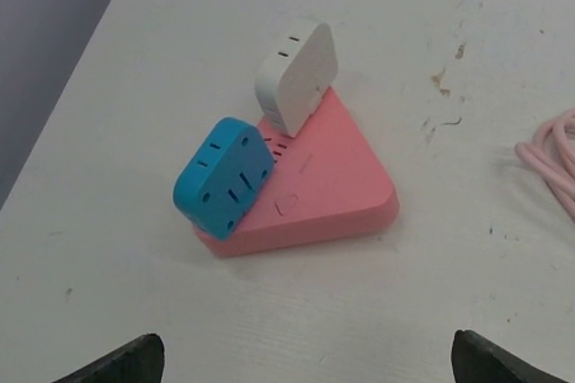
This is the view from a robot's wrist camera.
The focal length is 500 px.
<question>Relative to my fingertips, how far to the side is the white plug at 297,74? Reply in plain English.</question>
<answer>Something like 0.5 inches left.</answer>
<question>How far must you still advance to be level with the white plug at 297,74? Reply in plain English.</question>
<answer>Around 7.9 inches to go.</answer>
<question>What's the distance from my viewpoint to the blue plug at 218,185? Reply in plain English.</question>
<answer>Its depth is about 10.9 inches.</answer>
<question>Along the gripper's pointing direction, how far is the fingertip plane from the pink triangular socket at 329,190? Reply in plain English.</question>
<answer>Estimated 6.3 inches.</answer>
